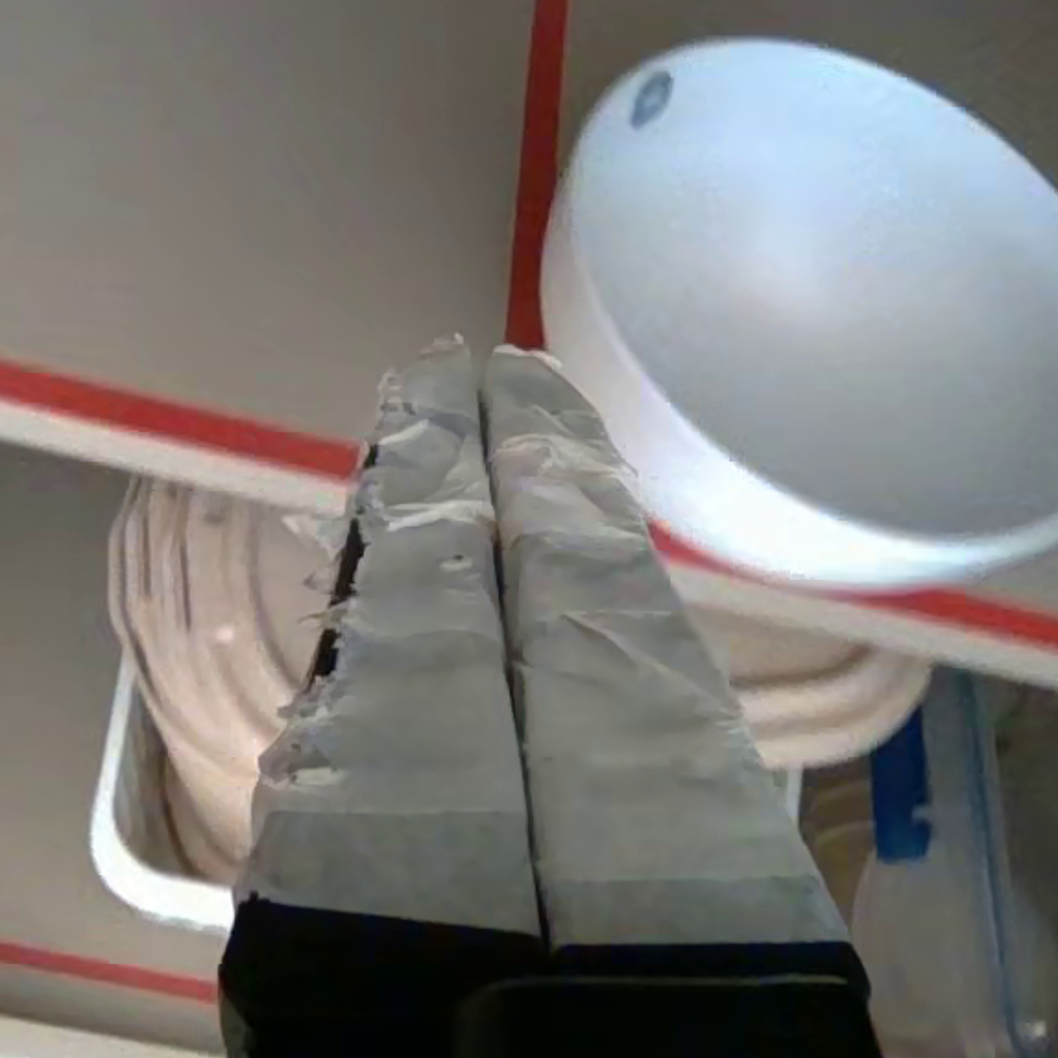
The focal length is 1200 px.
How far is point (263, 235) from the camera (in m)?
0.27
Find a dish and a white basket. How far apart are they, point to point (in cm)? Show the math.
Dish: pixel (835, 318), depth ≈ 26.2 cm
White basket: pixel (120, 829), depth ≈ 41.5 cm
Gap in the image plane ≈ 24.8 cm
Depth gap = 41.5 - 26.2 = 15.3 cm
Total distance = √(gap in the image plane² + depth gap²) = √(24.8² + 15.3²) = 29.1 cm
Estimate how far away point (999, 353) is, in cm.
24.7
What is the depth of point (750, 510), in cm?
20.8
